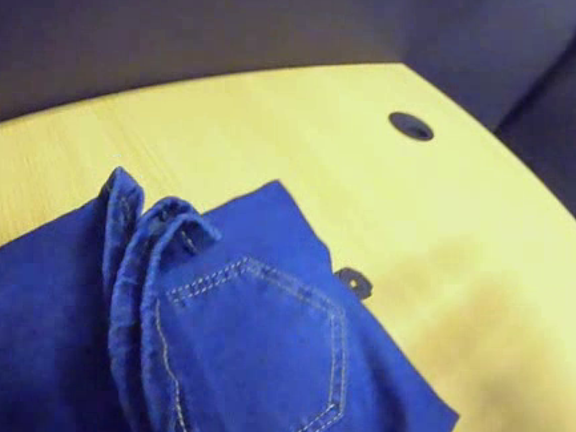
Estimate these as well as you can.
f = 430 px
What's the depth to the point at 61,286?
The depth is 0.199 meters.
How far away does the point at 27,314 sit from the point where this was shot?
It's about 0.184 meters away.
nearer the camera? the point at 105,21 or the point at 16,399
The point at 16,399 is the nearer one.
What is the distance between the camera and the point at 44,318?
The depth is 0.186 meters.
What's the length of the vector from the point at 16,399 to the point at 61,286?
It comes to 0.073 meters.
